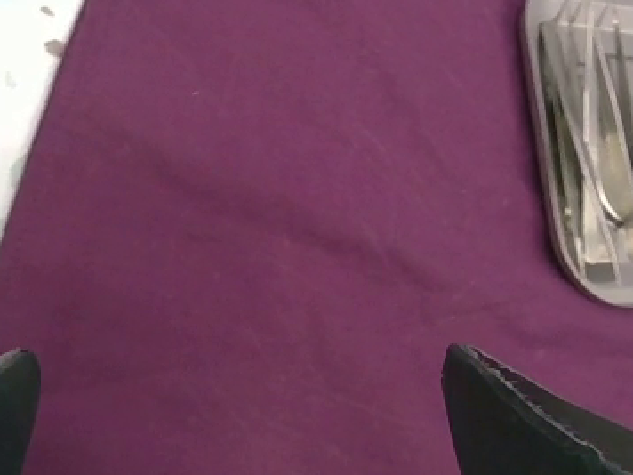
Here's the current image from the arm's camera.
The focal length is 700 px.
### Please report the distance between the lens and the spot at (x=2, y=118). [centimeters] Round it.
23 centimeters

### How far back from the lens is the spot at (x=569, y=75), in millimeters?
334 millimeters

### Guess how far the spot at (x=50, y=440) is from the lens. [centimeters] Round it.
22 centimeters

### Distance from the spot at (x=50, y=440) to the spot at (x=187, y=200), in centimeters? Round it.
9 centimeters

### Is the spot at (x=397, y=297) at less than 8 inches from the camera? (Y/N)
N

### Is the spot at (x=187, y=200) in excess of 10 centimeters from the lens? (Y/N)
Y

